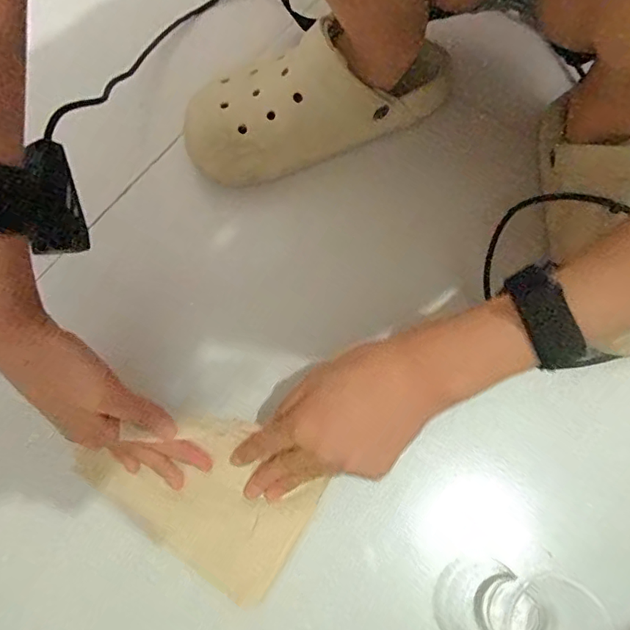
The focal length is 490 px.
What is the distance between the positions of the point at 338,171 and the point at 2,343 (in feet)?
1.024

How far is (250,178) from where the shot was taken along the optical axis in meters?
0.438

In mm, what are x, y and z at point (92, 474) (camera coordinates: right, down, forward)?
(-159, 114, 355)

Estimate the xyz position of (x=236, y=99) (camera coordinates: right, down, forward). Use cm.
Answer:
(-6.7, -18.4, 42.3)

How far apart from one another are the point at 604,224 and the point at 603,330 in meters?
0.155

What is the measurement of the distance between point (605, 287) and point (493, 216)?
7.75 inches

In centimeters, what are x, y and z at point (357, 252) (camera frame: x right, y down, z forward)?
(3.9, -5.8, 45.6)

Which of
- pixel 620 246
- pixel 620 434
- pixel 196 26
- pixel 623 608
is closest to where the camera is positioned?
pixel 620 246

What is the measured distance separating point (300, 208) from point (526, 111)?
0.719ft

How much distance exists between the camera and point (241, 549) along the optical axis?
0.348 meters

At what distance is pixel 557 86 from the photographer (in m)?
0.432

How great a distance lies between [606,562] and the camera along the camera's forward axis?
384 mm

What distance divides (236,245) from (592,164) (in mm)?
310

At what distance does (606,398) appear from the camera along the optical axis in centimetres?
47.7

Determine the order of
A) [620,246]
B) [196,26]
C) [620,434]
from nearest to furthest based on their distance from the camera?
[620,246], [620,434], [196,26]

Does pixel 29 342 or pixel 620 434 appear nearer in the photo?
pixel 29 342

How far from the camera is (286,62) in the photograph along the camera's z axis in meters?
0.425

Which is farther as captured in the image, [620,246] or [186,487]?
[186,487]

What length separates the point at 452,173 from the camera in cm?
45.8

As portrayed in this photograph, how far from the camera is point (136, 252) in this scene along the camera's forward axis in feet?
1.442

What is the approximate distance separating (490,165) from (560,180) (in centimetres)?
6.1

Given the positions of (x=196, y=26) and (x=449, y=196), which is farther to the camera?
(x=196, y=26)

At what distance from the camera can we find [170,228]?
0.448 meters
